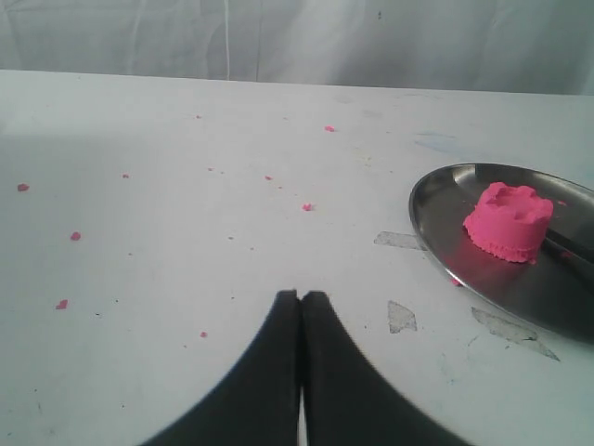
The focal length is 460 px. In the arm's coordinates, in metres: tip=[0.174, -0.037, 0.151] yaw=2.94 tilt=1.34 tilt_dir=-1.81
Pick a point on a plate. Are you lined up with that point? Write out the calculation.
Plate: pixel (549, 293)
Where the gripper would land if lowered straight down: below the picture
Error right in the picture: about 0.235 m
Error up in the picture: about 0.193 m
Picture right, in the arm's axes = (cos(yaw), sin(yaw)) = (cos(2.94), sin(2.94)) = (-0.980, 0.200)
Picture up, in the arm's axes = (-sin(yaw), cos(yaw)) = (-0.200, -0.980)
Move = error right * picture right + error up * picture up = 0.235 * (-0.980, 0.200) + 0.193 * (-0.200, -0.980) = (-0.269, -0.142) m
Goal = tip + move = (0.174, -0.037) + (-0.269, -0.142) = (-0.095, -0.179) m
Distance to move = sqrt((-0.269)^2 + (-0.142)^2) = 0.304 m
Lined up (within 0.02 m)? 0.304 >= 0.02, so no
